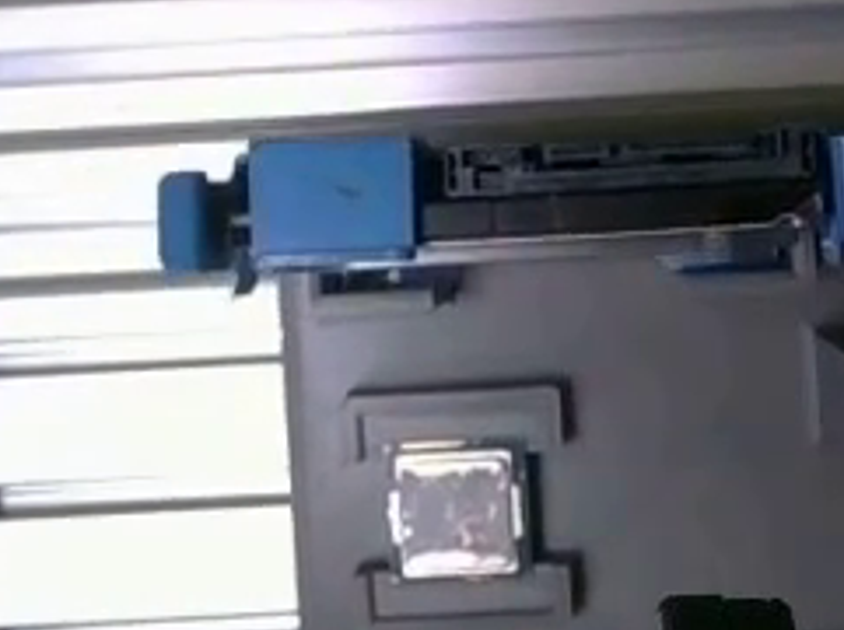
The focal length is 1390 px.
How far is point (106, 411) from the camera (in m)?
0.379
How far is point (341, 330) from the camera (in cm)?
37.1
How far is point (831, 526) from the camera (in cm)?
37.4
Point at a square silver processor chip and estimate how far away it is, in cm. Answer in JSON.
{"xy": [460, 495], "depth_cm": 36.2}
